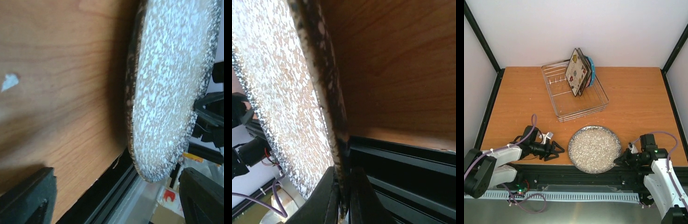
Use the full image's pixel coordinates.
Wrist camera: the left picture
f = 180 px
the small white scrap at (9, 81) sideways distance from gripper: 40 millimeters to the left
